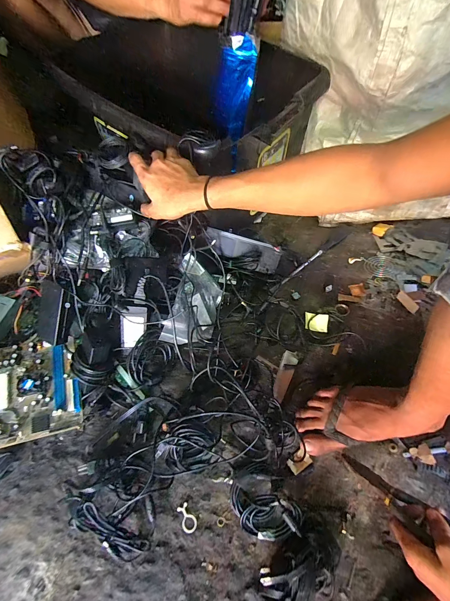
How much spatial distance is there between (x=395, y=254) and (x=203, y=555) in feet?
2.354

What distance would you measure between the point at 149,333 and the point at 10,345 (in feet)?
0.935

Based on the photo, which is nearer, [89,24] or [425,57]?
[425,57]

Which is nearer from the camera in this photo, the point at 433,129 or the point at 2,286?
the point at 433,129

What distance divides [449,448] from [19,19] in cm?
125.7

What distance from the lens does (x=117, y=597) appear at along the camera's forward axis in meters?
0.397

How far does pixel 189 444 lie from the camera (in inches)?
17.65

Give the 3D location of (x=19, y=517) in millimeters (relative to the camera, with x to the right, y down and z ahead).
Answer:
(-338, 357, 452)

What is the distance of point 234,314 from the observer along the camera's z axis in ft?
1.937

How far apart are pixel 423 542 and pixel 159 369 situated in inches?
17.94

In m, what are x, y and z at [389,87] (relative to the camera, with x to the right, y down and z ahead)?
(0.277, -0.357, 0.462)

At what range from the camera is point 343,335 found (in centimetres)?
56.5

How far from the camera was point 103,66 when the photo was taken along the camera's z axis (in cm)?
78.2

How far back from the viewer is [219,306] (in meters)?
0.585

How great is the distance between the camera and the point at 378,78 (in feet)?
1.530

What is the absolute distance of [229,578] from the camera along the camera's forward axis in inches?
15.85

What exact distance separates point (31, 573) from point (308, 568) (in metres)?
0.415

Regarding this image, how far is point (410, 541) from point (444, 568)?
40 millimetres

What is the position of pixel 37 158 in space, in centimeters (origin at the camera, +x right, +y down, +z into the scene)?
(-33.1, -25.0, 48.3)

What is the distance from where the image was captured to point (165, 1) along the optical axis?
0.536m

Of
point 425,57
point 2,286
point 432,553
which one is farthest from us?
point 2,286

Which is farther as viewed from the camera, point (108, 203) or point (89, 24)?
point (89, 24)

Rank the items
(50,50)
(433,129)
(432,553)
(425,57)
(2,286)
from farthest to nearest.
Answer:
(50,50) > (2,286) > (425,57) > (432,553) > (433,129)
